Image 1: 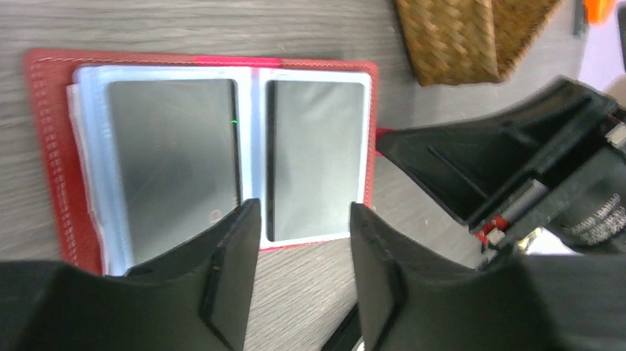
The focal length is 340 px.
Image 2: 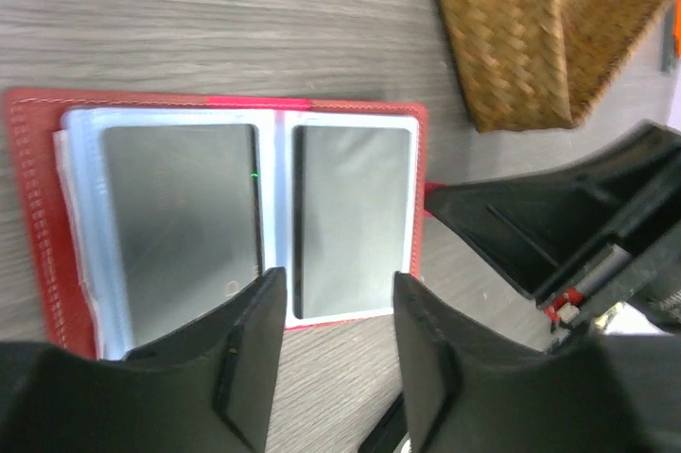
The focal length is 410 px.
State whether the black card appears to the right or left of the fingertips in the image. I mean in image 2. left
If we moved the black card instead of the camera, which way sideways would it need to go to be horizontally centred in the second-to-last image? right
